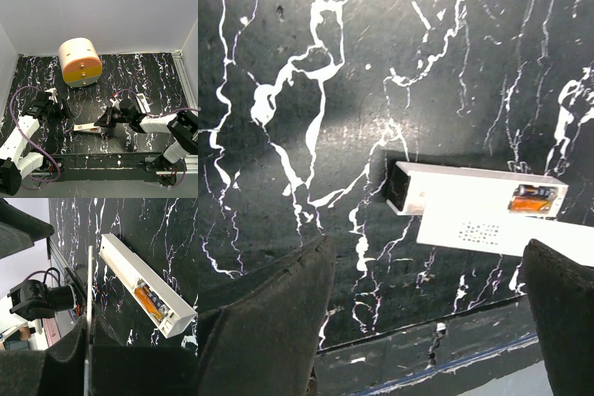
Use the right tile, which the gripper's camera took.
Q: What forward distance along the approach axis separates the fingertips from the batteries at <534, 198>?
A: 97 millimeters
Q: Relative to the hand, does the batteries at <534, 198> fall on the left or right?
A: right
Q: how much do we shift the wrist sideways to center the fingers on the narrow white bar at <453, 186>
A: right: 16 millimeters
